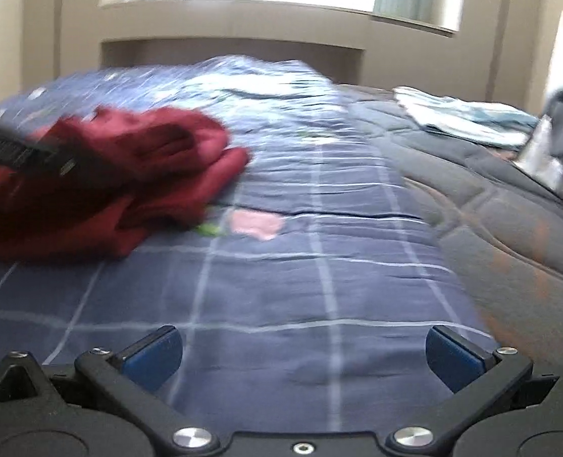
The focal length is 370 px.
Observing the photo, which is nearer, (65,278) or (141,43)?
(65,278)

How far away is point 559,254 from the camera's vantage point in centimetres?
33.8

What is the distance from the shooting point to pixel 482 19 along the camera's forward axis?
158.3 centimetres

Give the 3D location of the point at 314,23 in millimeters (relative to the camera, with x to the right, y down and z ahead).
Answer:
(149, -1004, 1649)

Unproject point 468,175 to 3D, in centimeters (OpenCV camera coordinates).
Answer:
(29.5, -8.5, 54.4)

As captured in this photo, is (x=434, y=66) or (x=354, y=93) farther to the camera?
(x=434, y=66)

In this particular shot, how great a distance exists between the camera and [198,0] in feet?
5.187

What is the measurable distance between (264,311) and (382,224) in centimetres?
14.6

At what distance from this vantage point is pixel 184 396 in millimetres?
138

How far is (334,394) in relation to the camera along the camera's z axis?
0.463ft

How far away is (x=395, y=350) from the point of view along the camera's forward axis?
0.160 meters

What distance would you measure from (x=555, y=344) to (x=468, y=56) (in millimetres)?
1960

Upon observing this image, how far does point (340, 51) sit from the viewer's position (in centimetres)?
179.5

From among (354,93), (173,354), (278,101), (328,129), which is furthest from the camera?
(354,93)

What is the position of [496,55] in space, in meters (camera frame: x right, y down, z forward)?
(1.161, -0.968, 1.673)

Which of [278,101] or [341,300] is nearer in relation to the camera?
[341,300]

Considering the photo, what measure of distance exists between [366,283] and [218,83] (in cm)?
81.7

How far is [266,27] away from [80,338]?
1823 millimetres

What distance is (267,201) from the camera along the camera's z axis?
12.60 inches

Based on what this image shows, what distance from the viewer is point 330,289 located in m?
0.202

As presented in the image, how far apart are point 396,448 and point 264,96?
77.9 centimetres

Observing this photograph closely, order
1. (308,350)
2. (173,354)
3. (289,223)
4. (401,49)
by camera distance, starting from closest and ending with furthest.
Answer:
(173,354)
(308,350)
(289,223)
(401,49)

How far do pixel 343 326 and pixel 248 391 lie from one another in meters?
0.057
